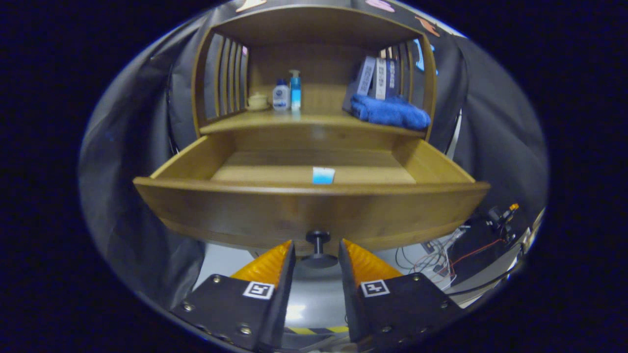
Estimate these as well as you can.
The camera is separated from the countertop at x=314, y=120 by 30.8cm.
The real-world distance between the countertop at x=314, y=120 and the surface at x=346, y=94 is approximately 36.0cm.
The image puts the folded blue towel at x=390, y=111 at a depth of 28.1cm.
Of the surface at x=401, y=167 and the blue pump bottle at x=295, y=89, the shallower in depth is the surface at x=401, y=167.
